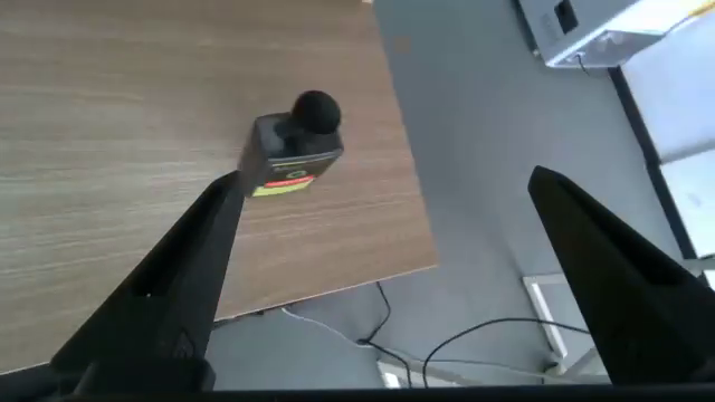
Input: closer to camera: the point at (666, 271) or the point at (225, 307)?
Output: the point at (666, 271)
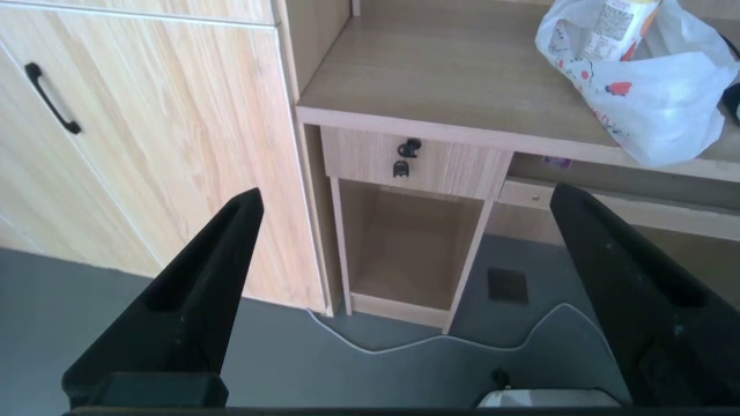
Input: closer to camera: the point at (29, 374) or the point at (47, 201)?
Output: the point at (47, 201)
